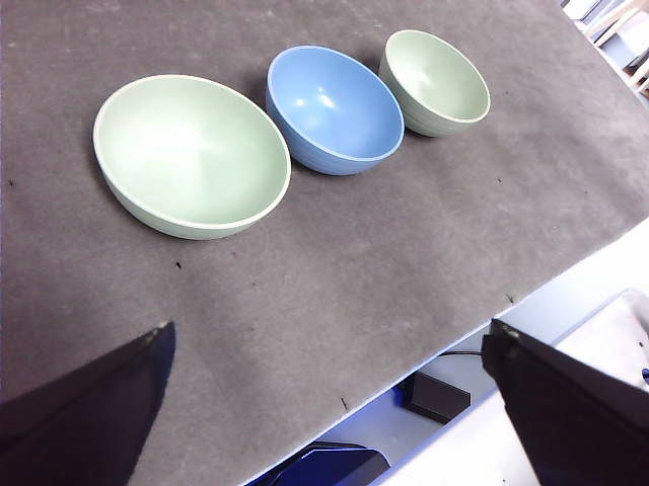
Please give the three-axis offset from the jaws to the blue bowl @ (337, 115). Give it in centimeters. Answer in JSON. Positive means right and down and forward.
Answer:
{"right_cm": 0.4, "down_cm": -2.7, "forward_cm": 39.7}
